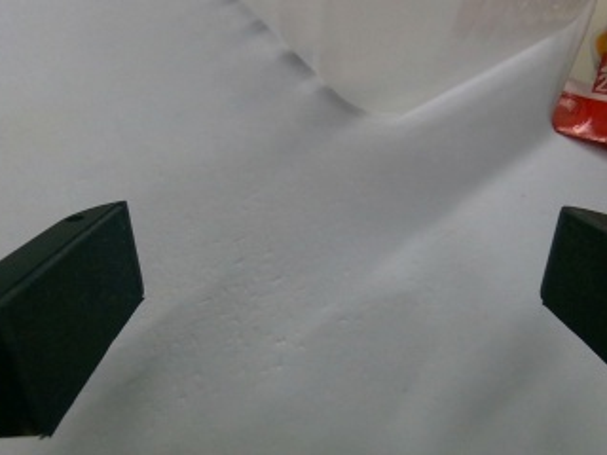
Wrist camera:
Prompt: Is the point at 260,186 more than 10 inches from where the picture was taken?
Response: No.

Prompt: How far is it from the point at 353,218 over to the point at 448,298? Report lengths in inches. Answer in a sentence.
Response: Measured point to point, the point at 353,218 and the point at 448,298 are 1.5 inches apart.

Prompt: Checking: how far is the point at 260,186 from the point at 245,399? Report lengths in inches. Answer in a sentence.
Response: The 3D distance between the point at 260,186 and the point at 245,399 comes to 2.6 inches.

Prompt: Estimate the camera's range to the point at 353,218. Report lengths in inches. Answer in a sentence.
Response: The camera is separated from the point at 353,218 by 5.3 inches.

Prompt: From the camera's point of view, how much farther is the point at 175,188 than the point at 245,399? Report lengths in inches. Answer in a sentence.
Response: The point at 175,188 is farther from the camera than the point at 245,399 by 1.3 inches.

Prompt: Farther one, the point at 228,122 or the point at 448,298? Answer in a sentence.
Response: Of the pair the point at 228,122 and the point at 448,298, the one farther out is the point at 228,122.

